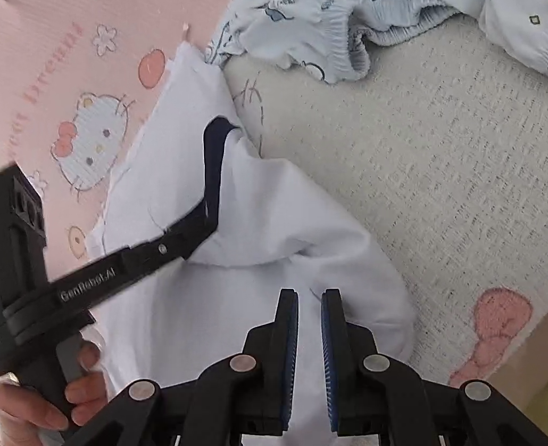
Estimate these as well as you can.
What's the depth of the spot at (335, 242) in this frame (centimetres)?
13 centimetres.
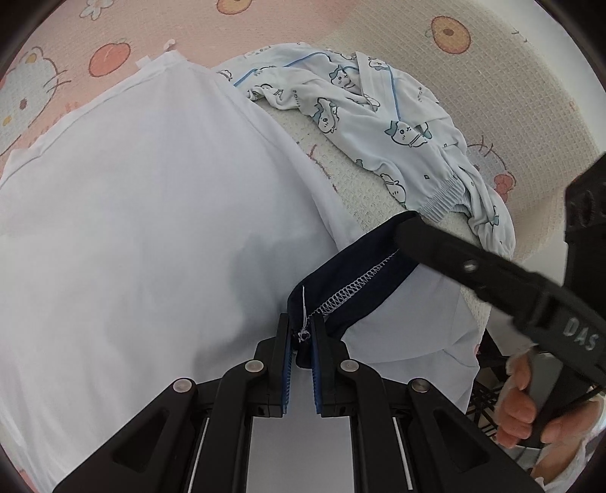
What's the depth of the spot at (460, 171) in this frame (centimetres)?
18 centimetres.
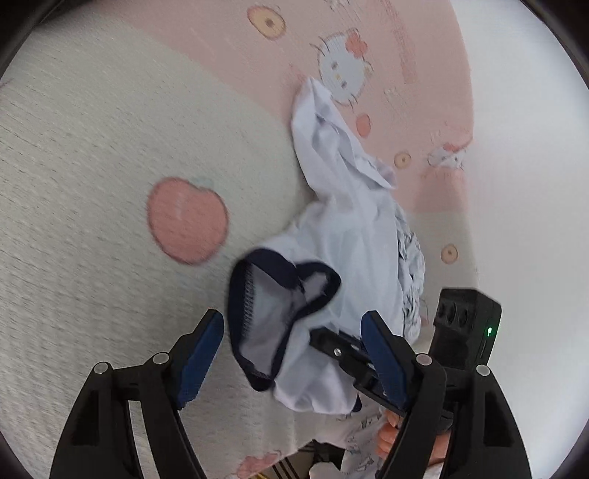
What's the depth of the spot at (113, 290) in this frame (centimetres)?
9 centimetres.
